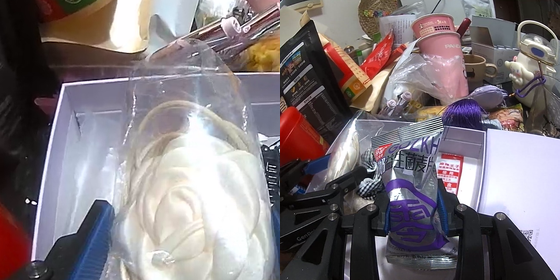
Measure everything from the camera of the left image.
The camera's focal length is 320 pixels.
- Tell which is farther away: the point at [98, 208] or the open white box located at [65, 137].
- the open white box located at [65, 137]
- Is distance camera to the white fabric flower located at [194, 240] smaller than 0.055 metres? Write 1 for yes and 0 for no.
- 0
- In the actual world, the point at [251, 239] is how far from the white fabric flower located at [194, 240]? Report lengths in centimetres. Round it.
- 2 centimetres
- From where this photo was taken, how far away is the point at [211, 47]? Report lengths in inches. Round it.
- 6 inches
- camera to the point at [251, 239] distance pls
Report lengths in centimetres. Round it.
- 9 centimetres
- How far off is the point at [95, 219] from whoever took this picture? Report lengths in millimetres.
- 107 millimetres
